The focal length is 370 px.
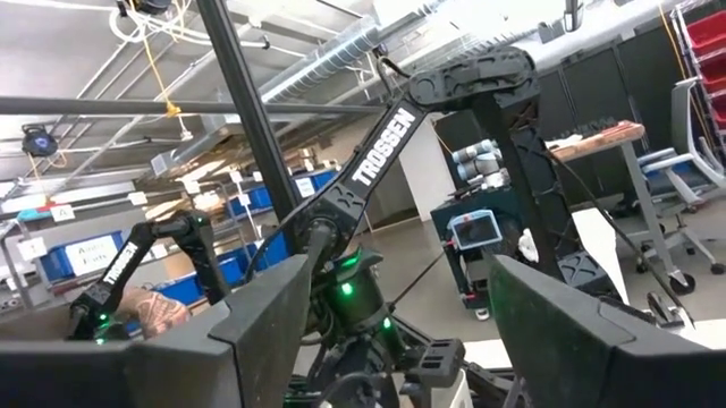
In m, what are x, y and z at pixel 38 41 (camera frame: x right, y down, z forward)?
(-2.738, -1.383, 3.033)

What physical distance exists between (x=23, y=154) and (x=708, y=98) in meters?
7.200

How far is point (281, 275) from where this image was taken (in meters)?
0.088

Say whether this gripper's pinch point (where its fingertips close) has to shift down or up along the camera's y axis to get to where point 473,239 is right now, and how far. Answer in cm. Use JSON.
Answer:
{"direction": "down", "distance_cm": 21.9}

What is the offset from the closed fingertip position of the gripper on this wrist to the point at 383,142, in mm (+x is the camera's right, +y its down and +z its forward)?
(10, -88, 285)

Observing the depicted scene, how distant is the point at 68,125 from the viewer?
4.250m

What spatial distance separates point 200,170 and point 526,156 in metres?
5.286

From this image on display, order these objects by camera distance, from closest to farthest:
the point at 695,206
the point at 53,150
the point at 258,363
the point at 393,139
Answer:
the point at 258,363
the point at 393,139
the point at 695,206
the point at 53,150

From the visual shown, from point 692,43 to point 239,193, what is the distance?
4.743m

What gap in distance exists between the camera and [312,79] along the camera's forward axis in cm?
449.6

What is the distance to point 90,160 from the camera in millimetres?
4714

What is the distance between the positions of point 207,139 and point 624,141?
462.5 cm

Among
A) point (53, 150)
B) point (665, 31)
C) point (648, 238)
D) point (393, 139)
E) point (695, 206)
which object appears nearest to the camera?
point (393, 139)

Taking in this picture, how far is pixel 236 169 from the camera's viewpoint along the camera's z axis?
4704mm

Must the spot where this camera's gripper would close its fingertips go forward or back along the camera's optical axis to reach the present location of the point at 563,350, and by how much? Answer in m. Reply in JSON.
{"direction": "back", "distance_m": 0.037}

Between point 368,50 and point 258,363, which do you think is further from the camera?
point 368,50

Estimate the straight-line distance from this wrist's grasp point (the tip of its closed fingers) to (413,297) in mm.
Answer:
3565

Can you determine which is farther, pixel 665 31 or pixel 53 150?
pixel 53 150

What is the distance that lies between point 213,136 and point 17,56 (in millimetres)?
2070

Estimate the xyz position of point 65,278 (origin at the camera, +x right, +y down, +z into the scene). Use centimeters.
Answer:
(-263.4, 63.5, 317.5)

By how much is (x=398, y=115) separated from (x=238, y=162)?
16.277ft

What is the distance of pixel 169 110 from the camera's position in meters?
3.286

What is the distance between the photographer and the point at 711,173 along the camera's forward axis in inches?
91.03

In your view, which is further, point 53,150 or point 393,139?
point 53,150

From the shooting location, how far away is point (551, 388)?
2.99 inches

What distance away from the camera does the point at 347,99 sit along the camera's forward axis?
531.2cm

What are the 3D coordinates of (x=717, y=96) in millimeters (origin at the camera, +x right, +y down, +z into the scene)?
(3057, -948, 3135)
